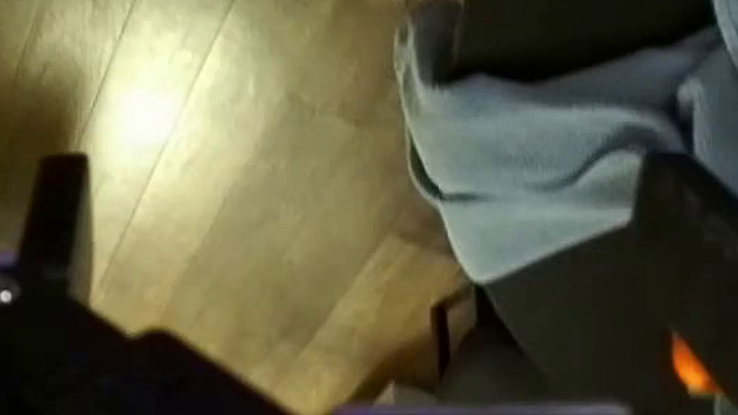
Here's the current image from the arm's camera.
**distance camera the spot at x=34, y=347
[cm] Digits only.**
10.2

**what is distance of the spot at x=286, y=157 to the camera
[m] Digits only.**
1.643

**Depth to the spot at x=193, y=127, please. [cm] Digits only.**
160.9

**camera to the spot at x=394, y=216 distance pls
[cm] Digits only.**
172.3

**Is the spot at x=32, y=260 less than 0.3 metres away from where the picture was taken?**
Yes.

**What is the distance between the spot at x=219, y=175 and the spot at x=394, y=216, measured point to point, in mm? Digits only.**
300

